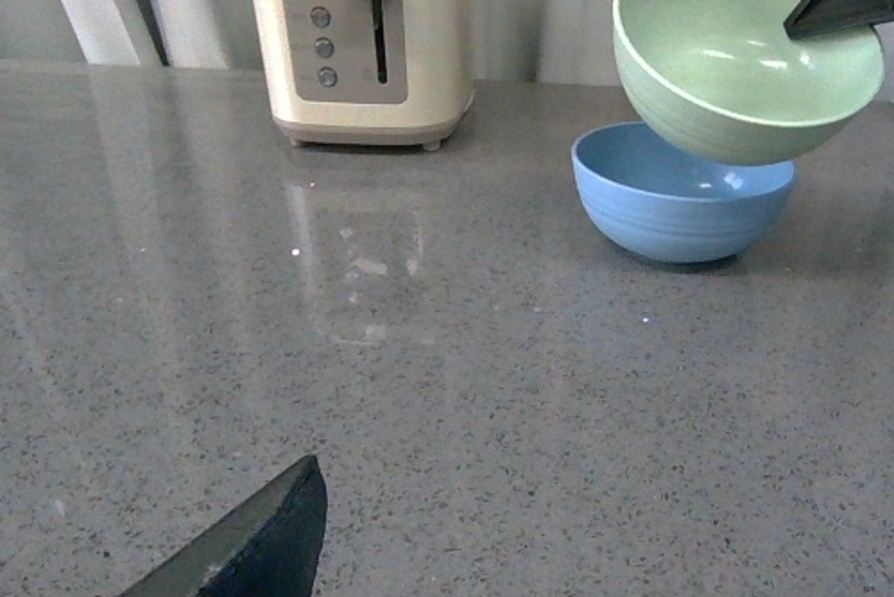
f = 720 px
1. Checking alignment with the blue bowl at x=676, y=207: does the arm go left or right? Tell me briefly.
right
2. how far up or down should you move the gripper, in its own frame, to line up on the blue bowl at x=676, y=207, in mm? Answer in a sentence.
Go 61 millimeters down.
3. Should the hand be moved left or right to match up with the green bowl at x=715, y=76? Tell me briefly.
The green bowl at x=715, y=76? right.
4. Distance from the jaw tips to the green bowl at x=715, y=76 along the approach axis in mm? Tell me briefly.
367 millimeters.
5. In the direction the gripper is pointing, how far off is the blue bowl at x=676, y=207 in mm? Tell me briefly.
280 millimeters along the approach axis.
